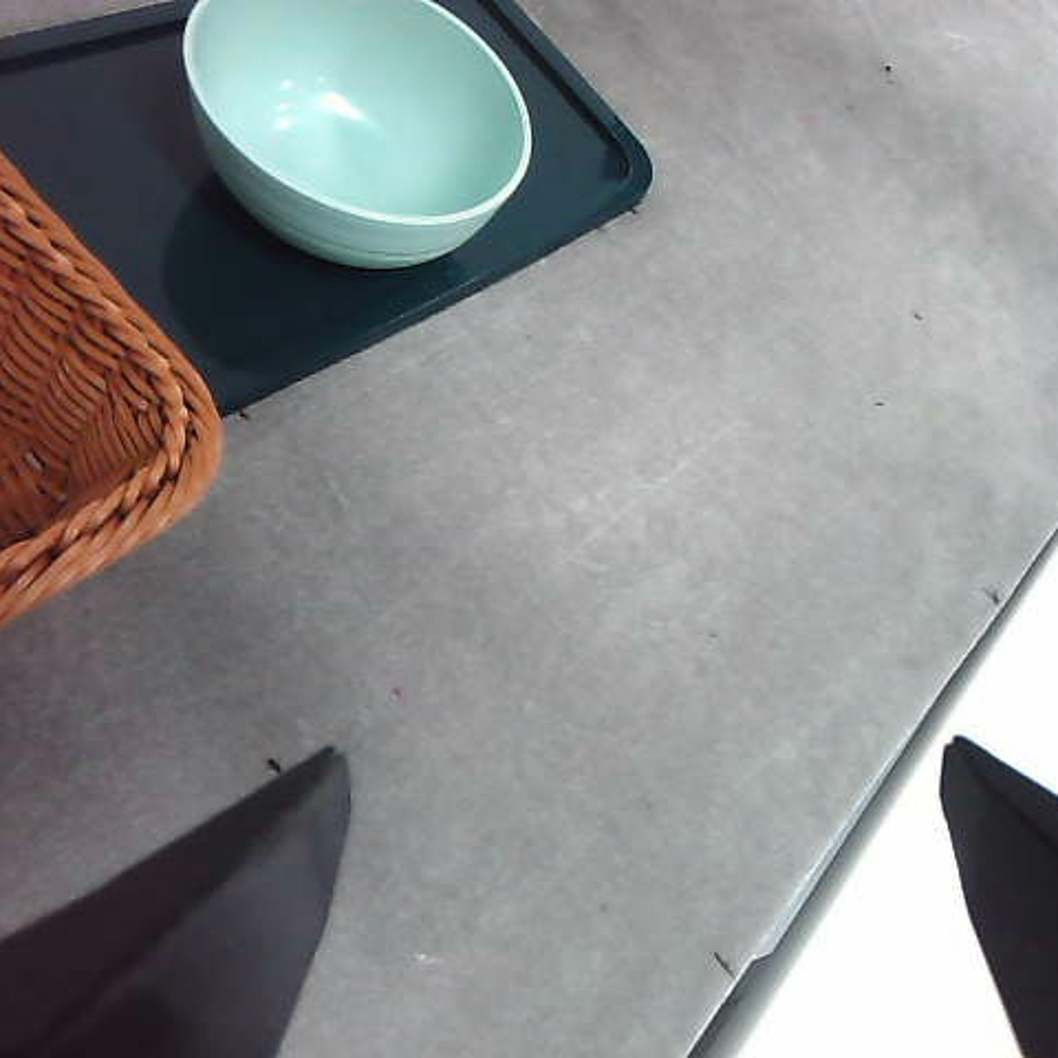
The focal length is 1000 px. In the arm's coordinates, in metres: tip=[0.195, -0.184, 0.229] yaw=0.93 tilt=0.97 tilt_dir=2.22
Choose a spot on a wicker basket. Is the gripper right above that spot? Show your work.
Wicker basket: pixel (71, 419)
Where the gripper would land: (387, 997)
Error right in the picture: about -0.116 m
Error up in the picture: about 0.143 m
Picture right, in the arm's axes = (cos(yaw), sin(yaw)) = (cos(0.93), sin(0.93)) = (0.598, 0.802)
Picture up, in the arm's axes = (-sin(yaw), cos(yaw)) = (-0.802, 0.598)
Move = error right * picture right + error up * picture up = -0.116 * (0.598, 0.802) + 0.143 * (-0.802, 0.598) = (-0.184, -0.008) m
Goal = tip + move = (0.195, -0.184) + (-0.184, -0.008) = (0.011, -0.192) m
Distance to move = sqrt((-0.184)^2 + (-0.008)^2) = 0.184 m
Lined up (within 0.02 m)? 0.184 >= 0.02, so no
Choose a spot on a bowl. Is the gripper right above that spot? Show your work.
Bowl: pixel (364, 122)
Where the gripper would land: (387, 997)
Error right in the picture: about -0.057 m
Error up in the picture: about 0.326 m
Picture right, in the arm's axes = (cos(yaw), sin(yaw)) = (cos(0.93), sin(0.93)) = (0.598, 0.802)
Picture up, in the arm's axes = (-sin(yaw), cos(yaw)) = (-0.802, 0.598)
Move = error right * picture right + error up * picture up = -0.057 * (0.598, 0.802) + 0.326 * (-0.802, 0.598) = (-0.296, 0.149) m
Goal = tip + move = (0.195, -0.184) + (-0.296, 0.149) = (-0.101, -0.035) m
Distance to move = sqrt((-0.296)^2 + 0.149^2) = 0.331 m
Lined up (within 0.02 m)? 0.331 >= 0.02, so no
